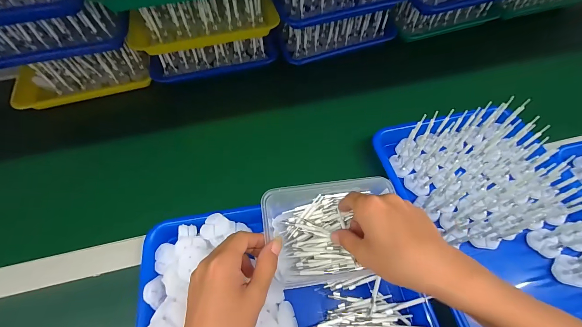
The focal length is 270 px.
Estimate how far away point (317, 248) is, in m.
0.31
